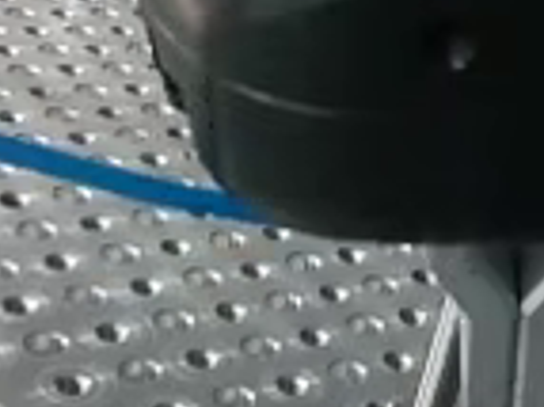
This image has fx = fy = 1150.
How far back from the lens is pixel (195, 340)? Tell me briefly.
The camera sees pixel (195, 340) at a depth of 254 mm.
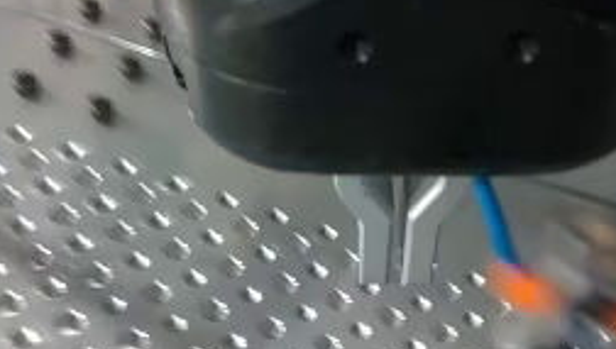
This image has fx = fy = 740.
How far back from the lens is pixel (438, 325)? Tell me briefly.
The camera sees pixel (438, 325) at a depth of 267 mm.
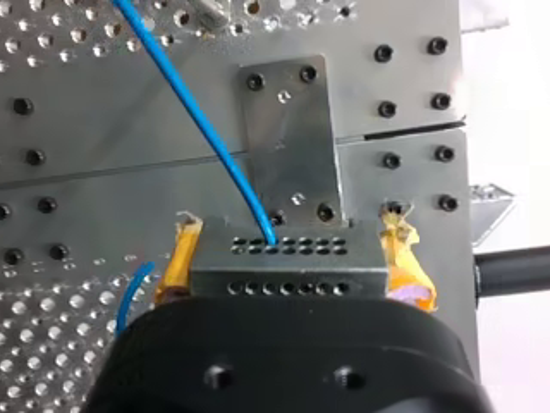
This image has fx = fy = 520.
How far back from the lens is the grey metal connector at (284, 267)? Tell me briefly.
The camera sees the grey metal connector at (284, 267) at a depth of 106 mm.
